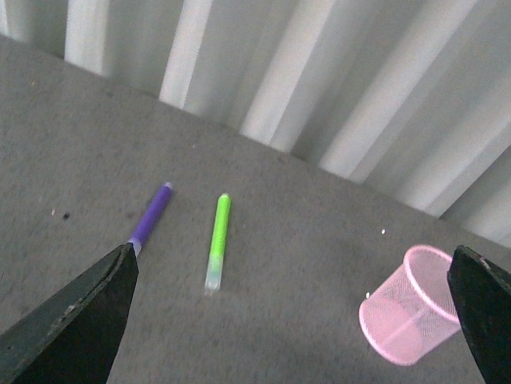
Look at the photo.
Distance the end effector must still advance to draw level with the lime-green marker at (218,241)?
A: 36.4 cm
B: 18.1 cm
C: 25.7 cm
C
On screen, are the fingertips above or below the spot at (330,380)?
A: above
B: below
A
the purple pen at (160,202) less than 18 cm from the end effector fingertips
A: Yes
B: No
B
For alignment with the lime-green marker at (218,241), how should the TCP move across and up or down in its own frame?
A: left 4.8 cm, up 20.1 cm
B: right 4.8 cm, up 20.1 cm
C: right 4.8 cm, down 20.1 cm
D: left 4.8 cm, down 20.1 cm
D
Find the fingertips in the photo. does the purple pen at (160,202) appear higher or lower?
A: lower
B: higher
B
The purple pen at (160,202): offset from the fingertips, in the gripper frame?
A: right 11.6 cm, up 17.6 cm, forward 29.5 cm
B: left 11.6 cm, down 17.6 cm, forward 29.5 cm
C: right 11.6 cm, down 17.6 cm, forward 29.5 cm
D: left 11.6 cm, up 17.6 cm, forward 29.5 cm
B
